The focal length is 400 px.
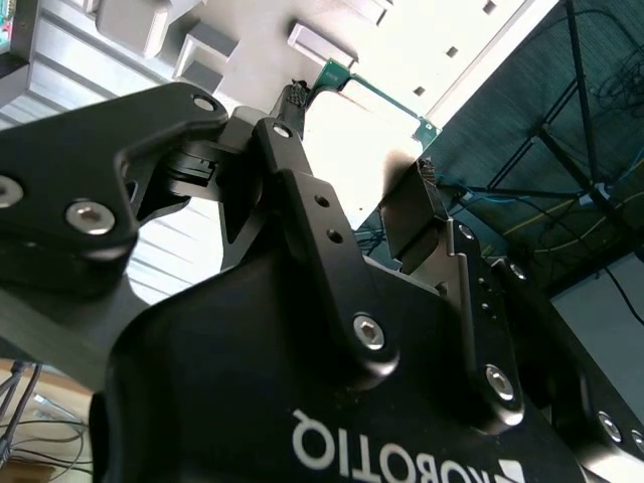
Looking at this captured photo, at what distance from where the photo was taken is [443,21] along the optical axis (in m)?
0.316

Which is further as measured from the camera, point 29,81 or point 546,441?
point 29,81

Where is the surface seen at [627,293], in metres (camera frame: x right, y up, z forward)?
(0.854, -0.147, 1.093)

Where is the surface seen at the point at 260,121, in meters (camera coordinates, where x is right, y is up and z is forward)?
(-0.018, 0.035, 0.118)

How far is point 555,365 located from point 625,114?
1431mm

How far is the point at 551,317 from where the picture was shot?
0.374 ft

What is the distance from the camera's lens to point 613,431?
8.8cm

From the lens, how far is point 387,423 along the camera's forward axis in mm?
68

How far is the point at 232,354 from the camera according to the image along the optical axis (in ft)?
0.209

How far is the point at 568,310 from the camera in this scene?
1249 mm

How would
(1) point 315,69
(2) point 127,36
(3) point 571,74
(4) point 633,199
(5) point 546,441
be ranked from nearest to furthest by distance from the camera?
(5) point 546,441
(2) point 127,36
(1) point 315,69
(3) point 571,74
(4) point 633,199

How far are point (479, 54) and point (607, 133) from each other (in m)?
1.177

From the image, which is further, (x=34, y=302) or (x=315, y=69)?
(x=315, y=69)

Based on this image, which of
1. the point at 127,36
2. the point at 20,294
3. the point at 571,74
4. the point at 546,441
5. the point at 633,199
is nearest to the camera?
the point at 20,294

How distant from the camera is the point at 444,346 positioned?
8.9 centimetres

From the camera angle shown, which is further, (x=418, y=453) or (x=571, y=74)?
(x=571, y=74)

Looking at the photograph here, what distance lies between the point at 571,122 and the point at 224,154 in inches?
53.51

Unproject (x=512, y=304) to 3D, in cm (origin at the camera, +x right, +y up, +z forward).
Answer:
(5.7, -1.9, 11.7)

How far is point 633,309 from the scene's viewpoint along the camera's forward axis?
1.071 metres

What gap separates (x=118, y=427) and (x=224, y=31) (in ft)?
1.091

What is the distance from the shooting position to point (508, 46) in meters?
0.324

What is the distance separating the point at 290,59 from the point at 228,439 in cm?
33.2

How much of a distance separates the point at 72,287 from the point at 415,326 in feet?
0.221
